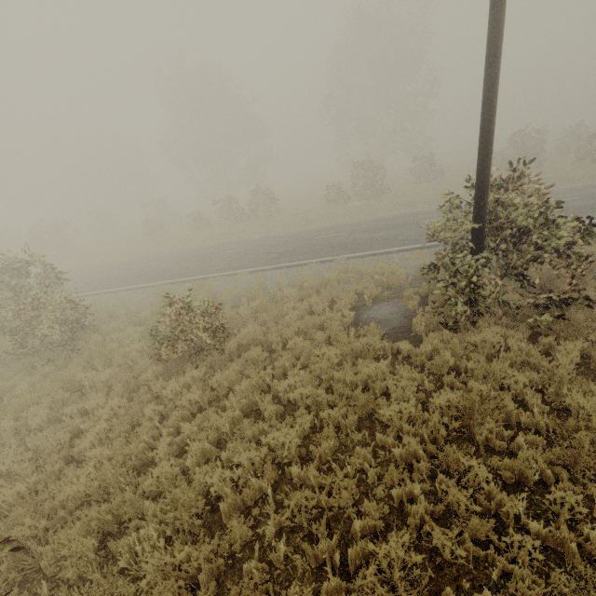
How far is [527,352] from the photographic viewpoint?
635 cm

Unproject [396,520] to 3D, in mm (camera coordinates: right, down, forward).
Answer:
(1375, 3109, 4172)

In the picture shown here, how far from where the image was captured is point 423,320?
8.01m

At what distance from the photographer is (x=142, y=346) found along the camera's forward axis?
9.81m

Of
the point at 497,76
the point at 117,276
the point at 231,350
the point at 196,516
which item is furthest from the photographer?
the point at 117,276

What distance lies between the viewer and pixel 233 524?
4148 mm

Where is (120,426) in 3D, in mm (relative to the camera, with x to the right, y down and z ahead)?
(-3802, 2744, 6387)

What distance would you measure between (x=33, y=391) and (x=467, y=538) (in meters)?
10.9

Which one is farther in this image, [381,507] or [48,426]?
[48,426]

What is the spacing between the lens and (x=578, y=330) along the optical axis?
20.9ft

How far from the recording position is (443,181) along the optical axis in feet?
89.3

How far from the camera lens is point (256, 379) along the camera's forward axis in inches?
267

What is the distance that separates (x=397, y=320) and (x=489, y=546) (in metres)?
5.63

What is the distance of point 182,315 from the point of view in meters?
7.21

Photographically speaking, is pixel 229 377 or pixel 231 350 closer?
pixel 229 377

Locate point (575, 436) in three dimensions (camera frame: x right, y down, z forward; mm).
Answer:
(3888, 1934, 4168)

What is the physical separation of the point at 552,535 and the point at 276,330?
6.62m

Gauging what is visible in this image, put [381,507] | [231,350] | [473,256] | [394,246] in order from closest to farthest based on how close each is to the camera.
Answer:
[381,507] → [473,256] → [231,350] → [394,246]

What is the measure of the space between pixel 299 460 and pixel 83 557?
128 inches

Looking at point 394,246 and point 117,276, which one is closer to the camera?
point 394,246
